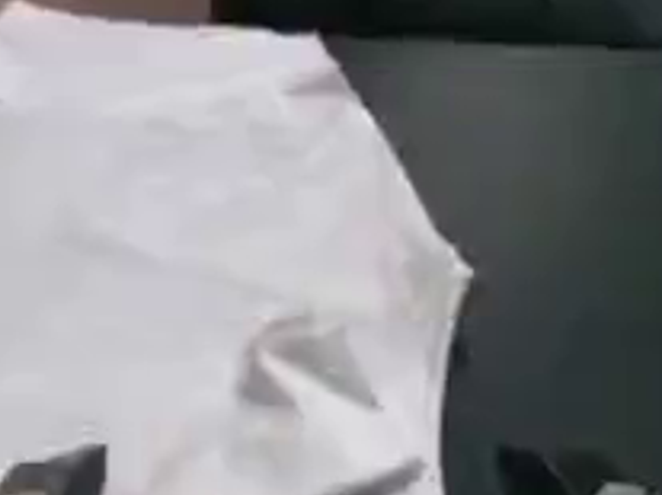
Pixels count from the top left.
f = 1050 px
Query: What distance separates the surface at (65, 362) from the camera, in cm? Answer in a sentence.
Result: Measured from the camera, the surface at (65, 362) is 33.5 cm away.
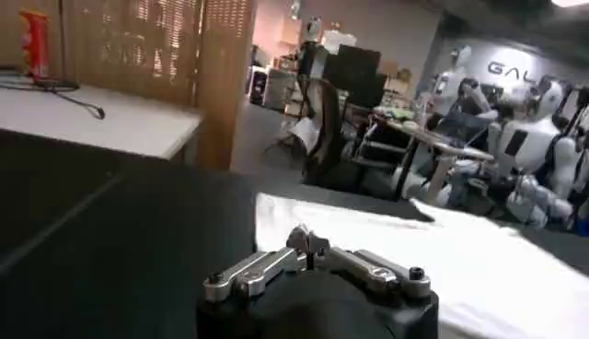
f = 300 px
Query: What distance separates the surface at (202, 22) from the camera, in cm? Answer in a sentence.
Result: Measured from the camera, the surface at (202, 22) is 113.2 cm away.
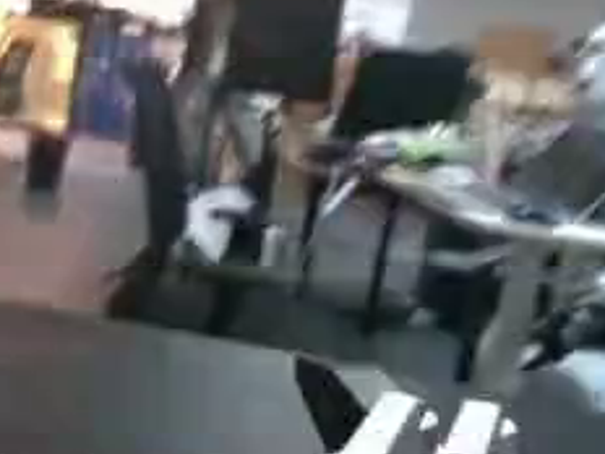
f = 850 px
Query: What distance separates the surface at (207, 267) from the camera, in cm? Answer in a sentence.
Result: Measured from the camera, the surface at (207, 267) is 186.0 cm away.
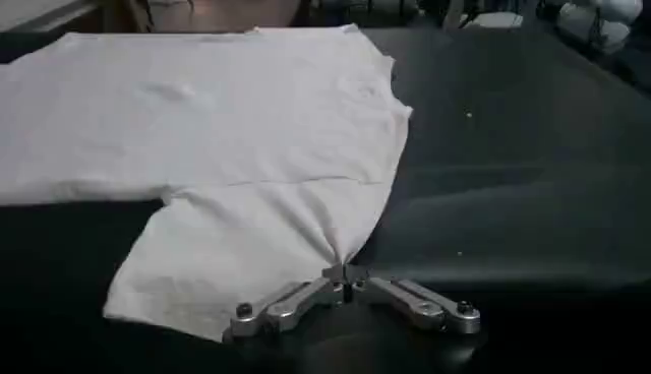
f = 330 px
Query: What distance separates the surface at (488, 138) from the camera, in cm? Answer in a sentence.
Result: Measured from the camera, the surface at (488, 138) is 36.6 cm away.
